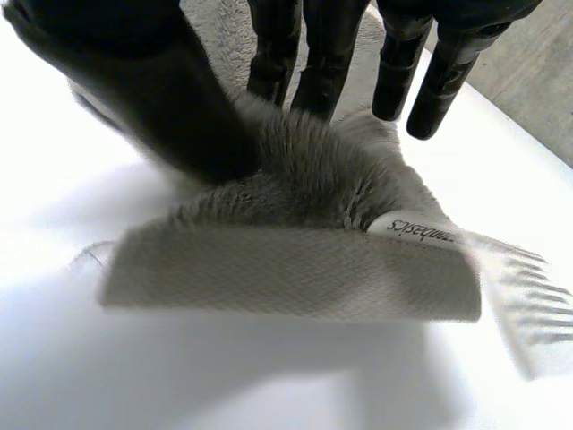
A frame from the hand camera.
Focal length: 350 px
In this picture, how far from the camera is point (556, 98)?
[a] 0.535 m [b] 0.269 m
a
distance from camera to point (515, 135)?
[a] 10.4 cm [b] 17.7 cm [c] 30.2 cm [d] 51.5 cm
d
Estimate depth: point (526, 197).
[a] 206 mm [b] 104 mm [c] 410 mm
c
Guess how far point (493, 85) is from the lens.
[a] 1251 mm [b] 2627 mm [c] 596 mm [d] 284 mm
c
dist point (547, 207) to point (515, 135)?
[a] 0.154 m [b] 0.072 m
a
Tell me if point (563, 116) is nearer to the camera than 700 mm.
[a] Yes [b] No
a
